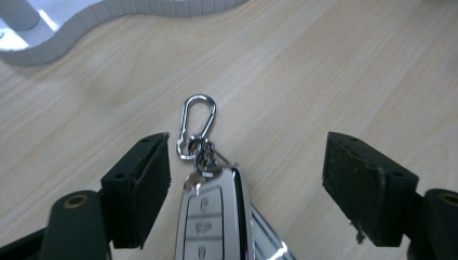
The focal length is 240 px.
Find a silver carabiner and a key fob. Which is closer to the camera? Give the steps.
Silver carabiner: pixel (199, 98), depth: about 15.9 cm
Key fob: pixel (215, 228), depth: about 11.1 cm
Compare the depths: 11.1 < 15.9
Closer to the camera: key fob
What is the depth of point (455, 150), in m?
0.16
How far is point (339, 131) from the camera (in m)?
0.16
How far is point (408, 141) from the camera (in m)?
0.16
